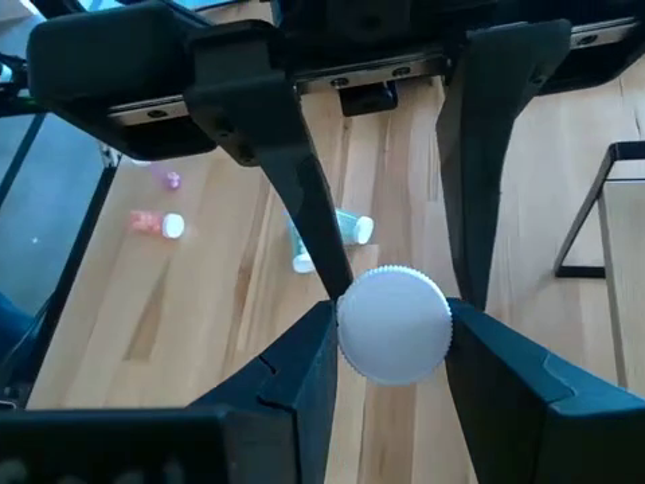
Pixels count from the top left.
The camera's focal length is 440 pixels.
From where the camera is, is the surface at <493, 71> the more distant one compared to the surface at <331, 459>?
no

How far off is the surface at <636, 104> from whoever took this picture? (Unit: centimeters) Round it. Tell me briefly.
Its depth is about 41cm.

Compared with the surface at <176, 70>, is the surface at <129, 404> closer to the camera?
no

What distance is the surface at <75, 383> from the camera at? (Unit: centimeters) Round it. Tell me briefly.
Its depth is about 46cm.

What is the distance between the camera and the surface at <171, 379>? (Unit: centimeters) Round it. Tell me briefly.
Estimated at 43cm.

